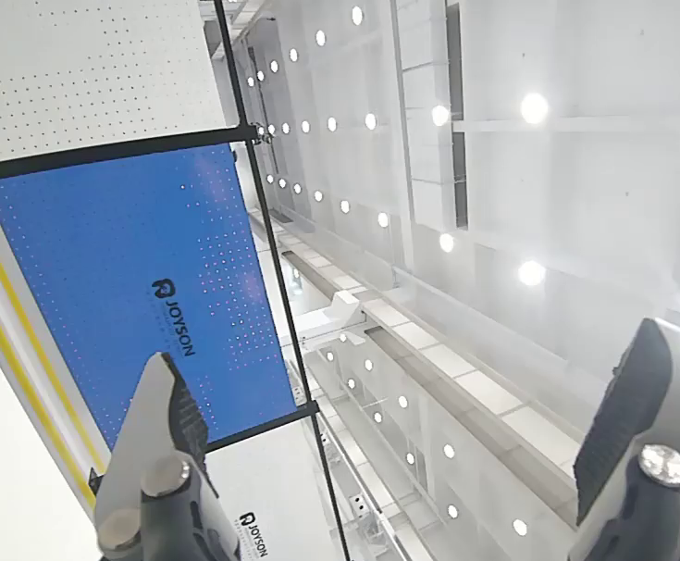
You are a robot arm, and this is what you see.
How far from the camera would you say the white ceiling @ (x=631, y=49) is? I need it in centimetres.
The camera is separated from the white ceiling @ (x=631, y=49) by 384.0 cm.
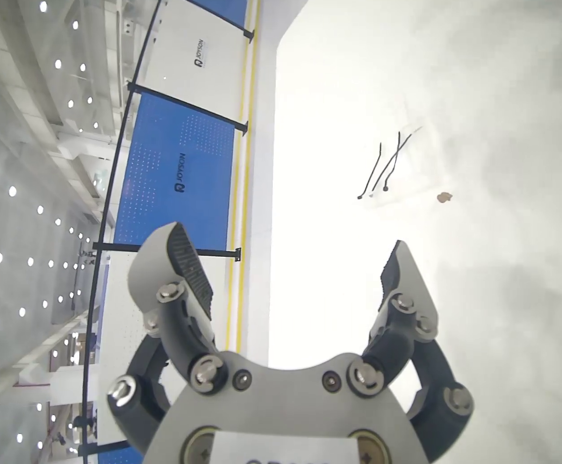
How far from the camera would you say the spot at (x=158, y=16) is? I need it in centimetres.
The camera is separated from the spot at (x=158, y=16) by 201.2 cm.
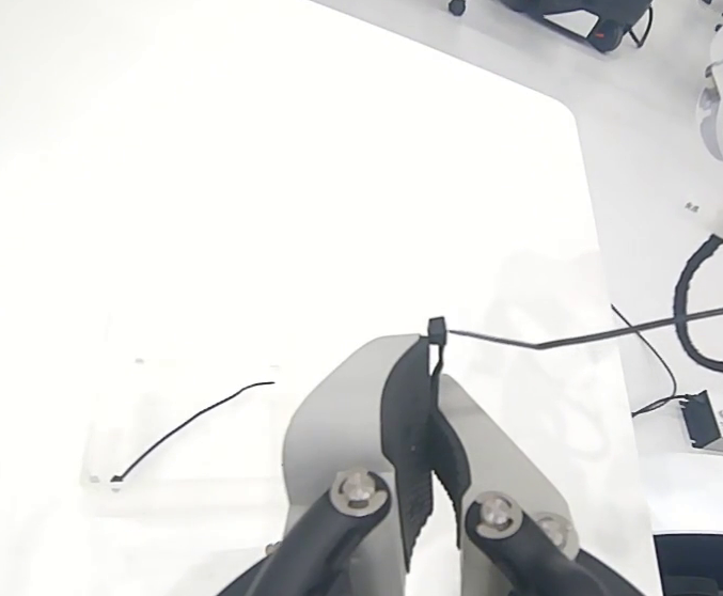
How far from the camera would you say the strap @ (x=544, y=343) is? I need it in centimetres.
The camera is separated from the strap @ (x=544, y=343) by 38.2 cm.
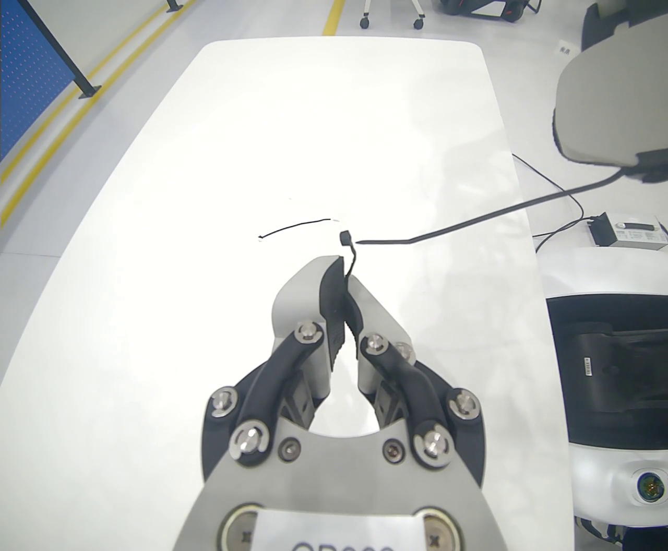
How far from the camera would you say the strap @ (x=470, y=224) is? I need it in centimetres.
The camera is separated from the strap @ (x=470, y=224) by 29.4 cm.
